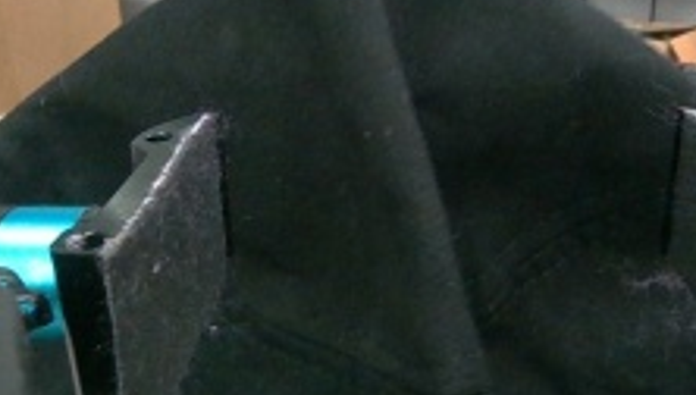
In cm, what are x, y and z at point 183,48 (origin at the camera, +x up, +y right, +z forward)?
(3.1, -3.4, 13.8)

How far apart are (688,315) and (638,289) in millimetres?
10

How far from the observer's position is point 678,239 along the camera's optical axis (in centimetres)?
10.5

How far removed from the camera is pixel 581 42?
12.2 centimetres

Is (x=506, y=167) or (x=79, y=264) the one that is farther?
(x=506, y=167)

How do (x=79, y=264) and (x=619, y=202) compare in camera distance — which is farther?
(x=619, y=202)

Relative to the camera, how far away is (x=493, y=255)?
140 millimetres

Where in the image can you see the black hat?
(402, 167)

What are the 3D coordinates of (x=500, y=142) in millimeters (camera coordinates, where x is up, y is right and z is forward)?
(11, 29, 130)

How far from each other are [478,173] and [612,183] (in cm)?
2.5

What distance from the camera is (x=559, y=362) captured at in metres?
0.140

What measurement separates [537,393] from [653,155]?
0.057m

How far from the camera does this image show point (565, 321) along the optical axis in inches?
5.49

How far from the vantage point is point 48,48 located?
1744mm

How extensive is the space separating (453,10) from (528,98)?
0.022 m

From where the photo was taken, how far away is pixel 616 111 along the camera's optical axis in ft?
0.395

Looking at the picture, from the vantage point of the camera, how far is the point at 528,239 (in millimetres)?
139
